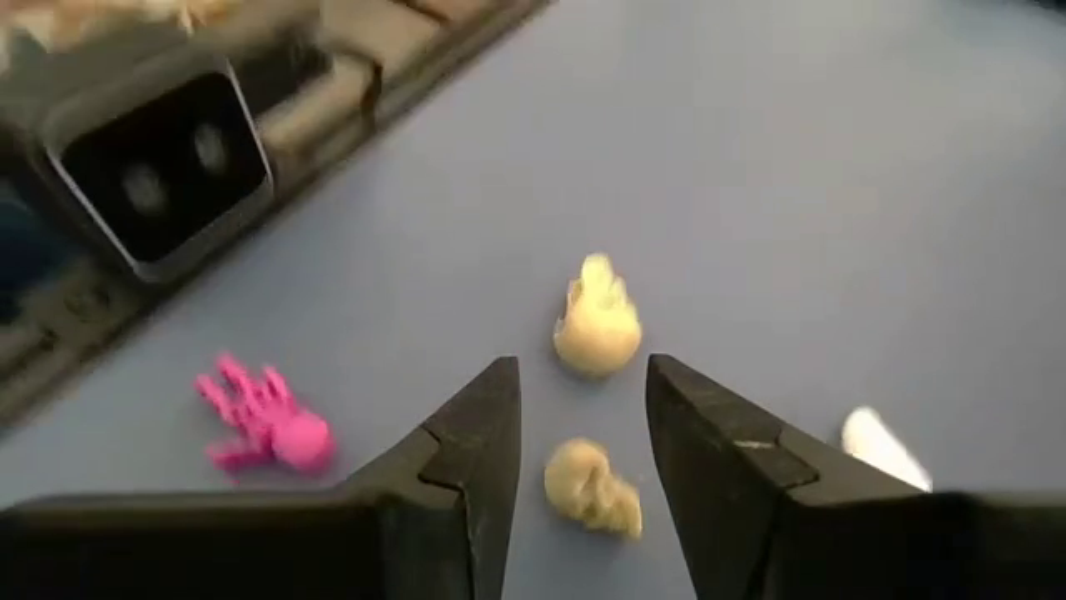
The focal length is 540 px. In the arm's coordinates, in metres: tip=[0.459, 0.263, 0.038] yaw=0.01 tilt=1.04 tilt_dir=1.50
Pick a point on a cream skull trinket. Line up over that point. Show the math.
Cream skull trinket: at (593, 489)
Going straight down, the gripper lands at: (558, 449)
Offset right in the image ≈ 0.008 m
Offset up in the image ≈ -0.010 m
Image right, in the arm's axes = (cos(yaw), sin(yaw)) = (cos(0.01), sin(0.01)) = (1.000, 0.010)
Image up, in the arm's axes = (-sin(yaw), cos(yaw)) = (-0.010, 1.000)
Move = offset right · image right + offset up · image up = 0.008 · (1.000, 0.010) + (-0.010) · (-0.010, 1.000) = (0.008, -0.010) m
Target = tip + move = (0.459, 0.263) + (0.008, -0.010) = (0.467, 0.253) m
Length of the move = √(0.008² + (-0.010)²) = 0.013 m
Lined up already (within 0.02 m)? 0.013 < 0.02, so yes
